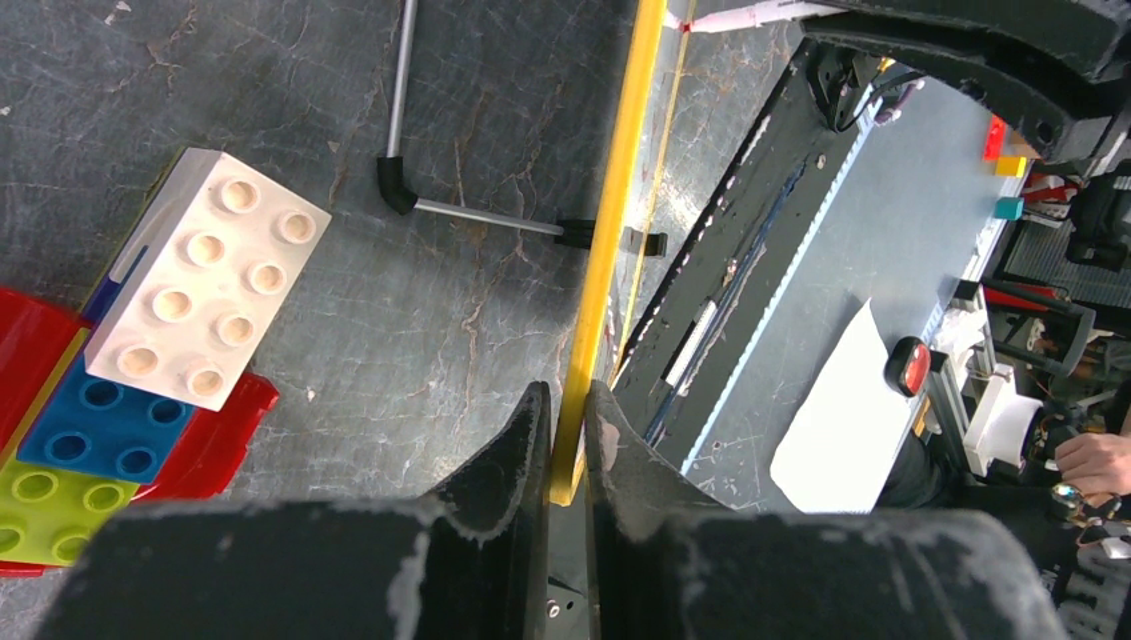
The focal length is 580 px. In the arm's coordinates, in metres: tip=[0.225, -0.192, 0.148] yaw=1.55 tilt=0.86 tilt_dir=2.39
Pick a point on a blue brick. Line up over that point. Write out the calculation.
Blue brick: at (107, 427)
Where the gripper would land: (371, 293)
Offset right in the picture: about -0.097 m
Offset up in the picture: about -0.012 m
Picture right, in the arm's axes = (cos(yaw), sin(yaw)) = (cos(1.55), sin(1.55)) = (0.021, 1.000)
Picture up, in the arm's axes = (-sin(yaw), cos(yaw)) = (-1.000, 0.021)
Move = offset right * picture right + offset up * picture up = -0.097 * (0.021, 1.000) + (-0.012) * (-1.000, 0.021) = (0.010, -0.097) m
New position = tip + move = (0.225, -0.192) + (0.010, -0.097) = (0.235, -0.289) m
Distance to move = sqrt(0.010^2 + (-0.097)^2) = 0.098 m
Lined up to begin with (within 0.02 m)? 0.098 >= 0.02, so no
